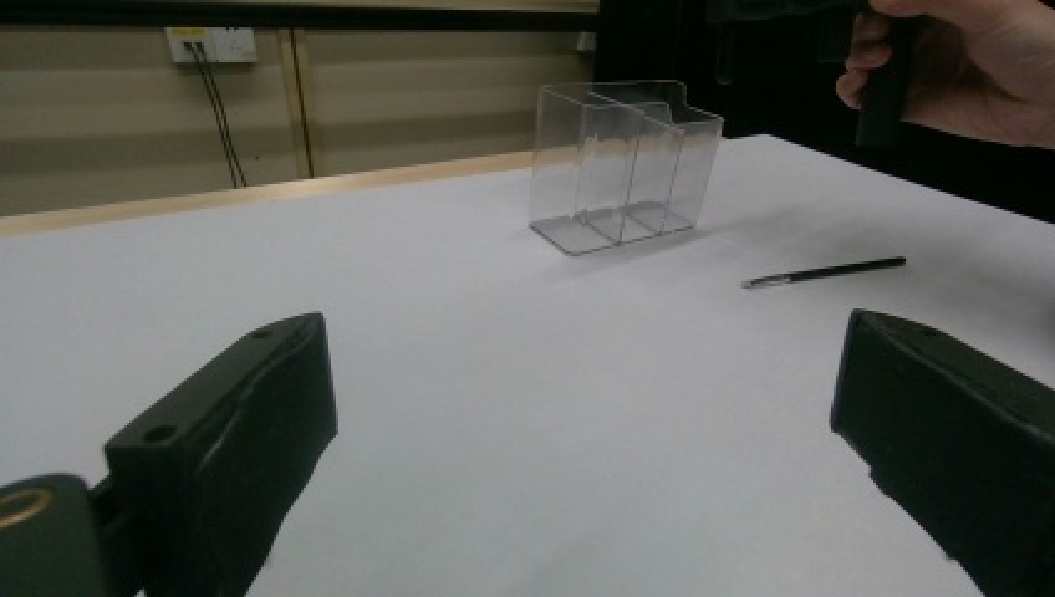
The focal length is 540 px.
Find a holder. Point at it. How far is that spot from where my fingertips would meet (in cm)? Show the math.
Where the fingertips would meet: pixel (574, 334), depth ≈ 11.4 cm
Holder: pixel (625, 143), depth ≈ 34.2 cm
Ahead = object depth − fingertip depth = 34.2 − 11.4 = 22.8 cm
Right of the fingertips ≈ 5.2 cm
Down from the fingertips ≈ -10.6 cm
Straight-line distance = √(ahead² + right² + down²) = √(22.8² + 5.2² + (-10.6)²) = 25.7 cm
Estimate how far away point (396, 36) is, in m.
1.425
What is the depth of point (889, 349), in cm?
7.1
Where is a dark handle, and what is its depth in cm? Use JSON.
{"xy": [889, 80], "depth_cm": 33.4}
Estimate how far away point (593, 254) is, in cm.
37.5
